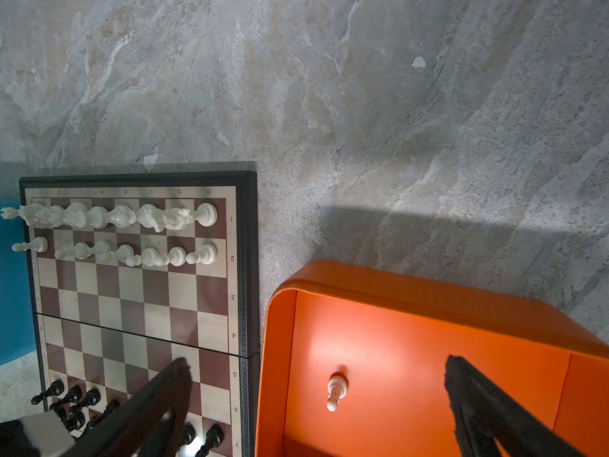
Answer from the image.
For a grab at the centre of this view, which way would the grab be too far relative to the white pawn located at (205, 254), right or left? right
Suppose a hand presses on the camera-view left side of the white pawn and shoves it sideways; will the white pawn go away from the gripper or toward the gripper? toward the gripper
